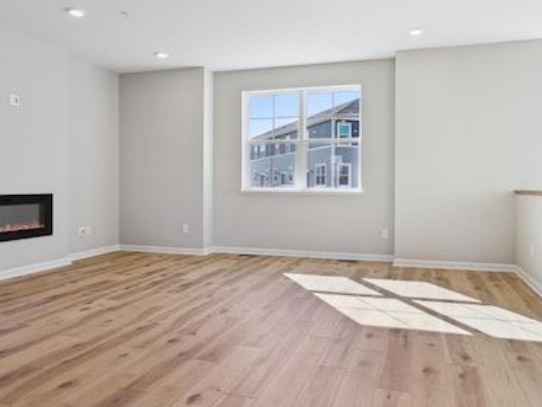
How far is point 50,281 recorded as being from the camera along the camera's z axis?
4.52 metres

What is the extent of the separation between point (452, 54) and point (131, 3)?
140 inches

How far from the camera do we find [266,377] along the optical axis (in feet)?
7.33

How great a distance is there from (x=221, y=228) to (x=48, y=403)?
4.42 metres

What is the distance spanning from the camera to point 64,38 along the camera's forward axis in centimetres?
496

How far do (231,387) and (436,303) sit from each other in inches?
83.8

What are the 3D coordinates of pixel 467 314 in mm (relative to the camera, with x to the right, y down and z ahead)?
(1475, 830, 3254)

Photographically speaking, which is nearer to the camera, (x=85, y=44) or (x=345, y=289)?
(x=345, y=289)

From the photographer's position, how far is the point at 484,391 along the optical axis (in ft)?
6.64

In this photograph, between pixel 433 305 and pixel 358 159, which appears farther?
pixel 358 159

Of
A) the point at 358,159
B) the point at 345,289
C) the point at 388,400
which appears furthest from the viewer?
the point at 358,159

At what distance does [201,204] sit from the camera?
20.1 feet

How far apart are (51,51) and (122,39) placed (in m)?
0.91

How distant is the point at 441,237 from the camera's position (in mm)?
5137

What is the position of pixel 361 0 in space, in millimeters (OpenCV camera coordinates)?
(793, -1779, 3751)

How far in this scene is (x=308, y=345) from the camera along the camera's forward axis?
8.77 ft

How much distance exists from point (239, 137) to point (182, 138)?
0.79m

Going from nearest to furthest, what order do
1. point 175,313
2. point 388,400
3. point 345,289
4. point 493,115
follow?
point 388,400 < point 175,313 < point 345,289 < point 493,115

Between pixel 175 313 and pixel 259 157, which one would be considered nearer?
pixel 175 313

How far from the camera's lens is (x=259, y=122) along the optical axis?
6.25 meters

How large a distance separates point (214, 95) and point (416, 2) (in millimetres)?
3332

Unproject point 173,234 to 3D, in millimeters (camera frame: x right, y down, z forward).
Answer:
(-1359, 430, 6296)

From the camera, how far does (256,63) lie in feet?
19.1
